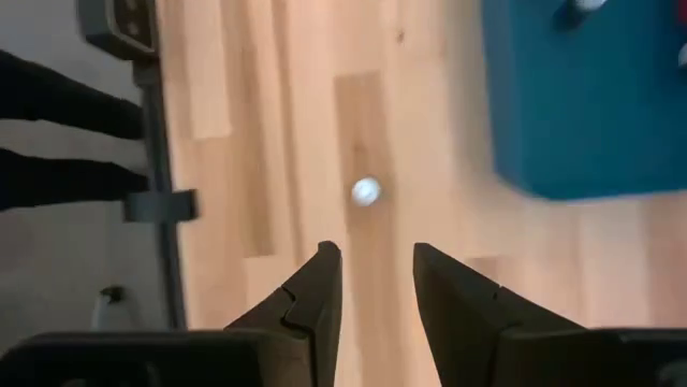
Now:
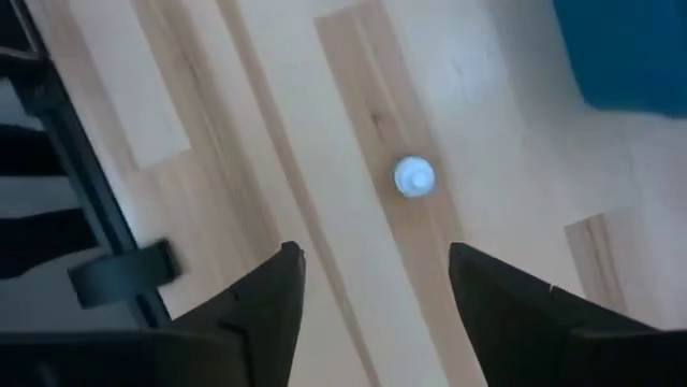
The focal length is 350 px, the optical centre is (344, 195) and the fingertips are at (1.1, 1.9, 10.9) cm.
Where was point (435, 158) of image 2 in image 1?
[388, 185]
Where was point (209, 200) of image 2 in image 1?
[232, 173]
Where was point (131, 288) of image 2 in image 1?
[160, 217]
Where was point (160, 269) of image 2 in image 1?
[184, 209]
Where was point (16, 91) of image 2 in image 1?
[133, 70]
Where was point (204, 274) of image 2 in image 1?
[212, 222]
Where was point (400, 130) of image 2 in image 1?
[369, 161]
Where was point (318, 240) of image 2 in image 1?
[296, 217]
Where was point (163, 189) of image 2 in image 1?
[204, 157]
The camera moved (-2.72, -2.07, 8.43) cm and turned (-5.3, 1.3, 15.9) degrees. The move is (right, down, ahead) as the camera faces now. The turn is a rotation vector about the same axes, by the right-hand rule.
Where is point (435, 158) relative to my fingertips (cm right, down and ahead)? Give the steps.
In image 1: (388, 185)
Lens distortion: small
With the camera's turn undone = (388, 185) rotated by (5.3, -1.3, -15.9) degrees = (371, 142)
Parallax in x = 371 − 435 = -64 px
Pixels from centre = 371 − 344 = 27 px
Depth = (focal length × move right − pixels from centre × move ahead) / parallax = (350 × (-2.72) − 27 × 8.43) / (-64) = (-952 − 227.61) / (-64) = -1179.61 / (-64) = 18.4 cm
Right of the camera = (x − centre x) × depth / focal length = (435 − 344) × 18.4 / 350 = 4.8 cm
Down from the camera = (y − centre y) × depth / focal length = (158 − 195) × 18.4 / 350 = -1.9 cm
Offset = (right, down, depth) − fingertips = (4.8, -1.9, 18.4) − (1.1, 1.9, 10.9) = (3.7, -3.8, 7.5) cm
Between the fingers? no
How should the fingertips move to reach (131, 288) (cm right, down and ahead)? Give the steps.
In image 1: (160, 217)
Lens distortion: small
With the camera's turn undone = (160, 217) rotated by (5.3, -1.3, -15.9) degrees = (160, 236)
Parallax in y = 236 − 288 = -52 px
Pixels from centre = 236 − 195 = 41 px
Depth = (focal length × move down − pixels from centre × move ahead) / parallax = (350 × (-2.07) − 41 × 8.43) / (-52) = (-724.5 − 345.63) / (-52) = -1070.13 / (-52) = 20.6 cm
Right of the camera ≈ -12.7 cm
Down from the camera ≈ 5.5 cm
Offset = (right, down, depth) − fingertips = (-12.7, 5.5, 20.6) − (1.1, 1.9, 10.9) = (-13.8, 3.6, 9.7) cm
Between the fingers? no
